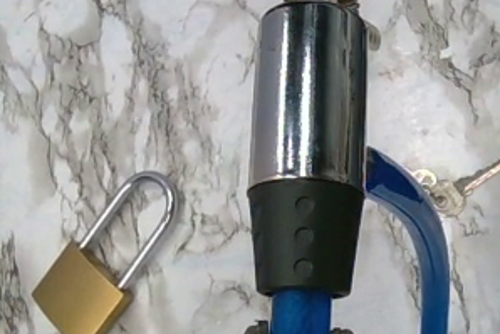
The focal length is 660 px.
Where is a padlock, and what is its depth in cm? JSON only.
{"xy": [78, 294], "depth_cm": 40.5}
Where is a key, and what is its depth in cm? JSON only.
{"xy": [450, 197], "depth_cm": 35.2}
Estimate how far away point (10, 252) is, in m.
0.45
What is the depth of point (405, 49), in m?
0.37
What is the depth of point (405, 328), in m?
0.35
